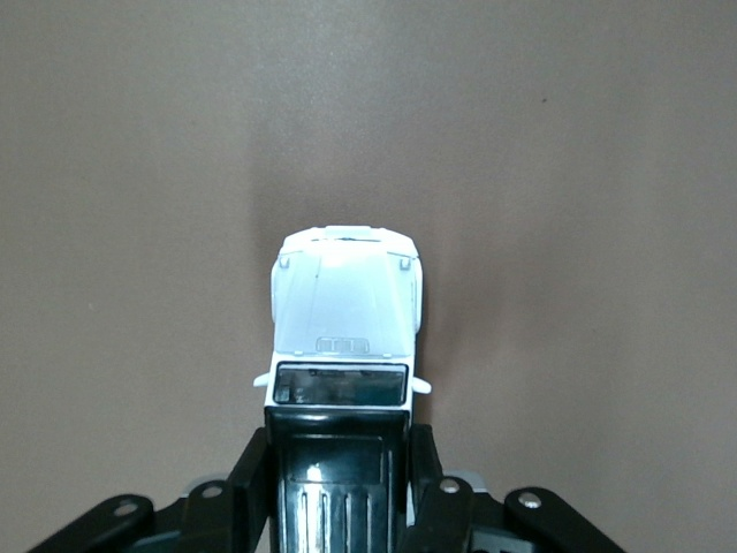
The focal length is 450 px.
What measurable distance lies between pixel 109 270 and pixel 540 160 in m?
0.173

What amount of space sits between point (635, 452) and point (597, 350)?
47mm

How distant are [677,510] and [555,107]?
17.2 cm

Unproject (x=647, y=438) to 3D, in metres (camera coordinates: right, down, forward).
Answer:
(0.112, 0.064, 0.180)

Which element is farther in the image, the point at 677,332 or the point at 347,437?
the point at 677,332

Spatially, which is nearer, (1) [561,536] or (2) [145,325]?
(1) [561,536]

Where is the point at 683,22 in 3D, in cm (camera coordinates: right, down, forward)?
(10.8, -9.0, 15.4)

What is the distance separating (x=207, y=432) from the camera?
0.188 m

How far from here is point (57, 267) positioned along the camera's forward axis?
0.587 feet

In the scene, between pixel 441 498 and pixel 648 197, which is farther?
pixel 648 197

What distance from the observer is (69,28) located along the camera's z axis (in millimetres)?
164

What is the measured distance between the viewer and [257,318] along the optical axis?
17.9 cm

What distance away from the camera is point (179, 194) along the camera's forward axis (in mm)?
172

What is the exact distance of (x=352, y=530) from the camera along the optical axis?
5.23 inches

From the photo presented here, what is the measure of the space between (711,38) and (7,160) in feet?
0.865

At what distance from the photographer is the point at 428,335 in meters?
0.177

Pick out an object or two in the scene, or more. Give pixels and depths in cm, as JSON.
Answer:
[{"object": "white jeep toy", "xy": [343, 330], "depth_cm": 14.3}]

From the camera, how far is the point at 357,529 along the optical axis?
133 millimetres
